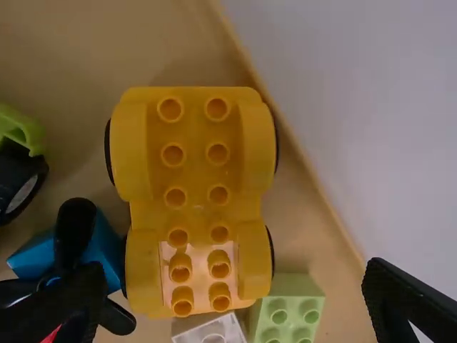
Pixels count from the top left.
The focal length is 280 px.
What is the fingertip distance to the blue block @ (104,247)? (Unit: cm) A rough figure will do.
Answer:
6 cm
